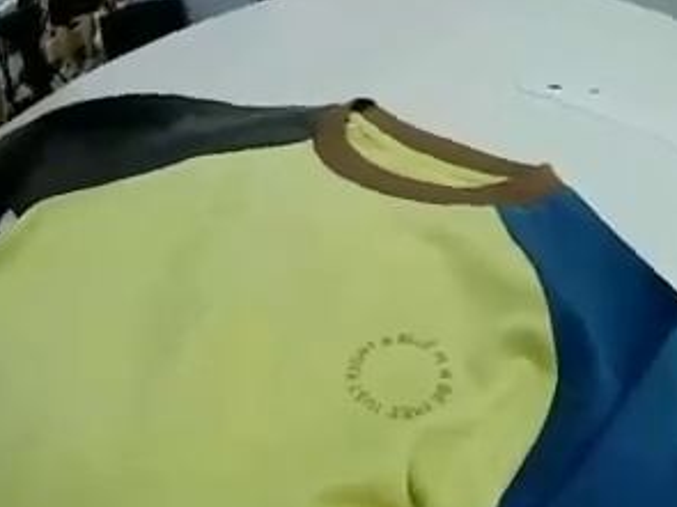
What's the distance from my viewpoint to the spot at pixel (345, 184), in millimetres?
The depth of the spot at pixel (345, 184) is 236 millimetres.

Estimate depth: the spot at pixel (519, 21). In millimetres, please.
In camera coordinates, the spot at pixel (519, 21) has a depth of 487 millimetres.

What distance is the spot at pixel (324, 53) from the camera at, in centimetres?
Measured from the camera, the spot at pixel (324, 53) is 40 centimetres away.

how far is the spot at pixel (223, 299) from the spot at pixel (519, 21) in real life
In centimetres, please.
Going straight from the spot at pixel (519, 21) to the spot at pixel (223, 299) covers 48 centimetres.

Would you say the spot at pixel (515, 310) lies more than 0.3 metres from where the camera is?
No

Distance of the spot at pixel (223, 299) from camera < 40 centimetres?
Yes

